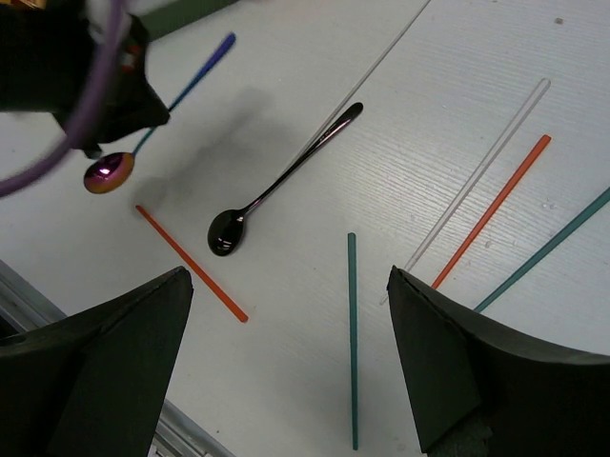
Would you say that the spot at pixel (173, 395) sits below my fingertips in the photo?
yes

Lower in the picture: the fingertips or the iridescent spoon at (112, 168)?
the fingertips

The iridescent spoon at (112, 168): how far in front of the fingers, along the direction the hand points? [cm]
18

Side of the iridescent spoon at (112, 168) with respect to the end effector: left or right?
left

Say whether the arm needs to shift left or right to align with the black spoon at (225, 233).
left

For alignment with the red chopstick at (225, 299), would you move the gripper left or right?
left

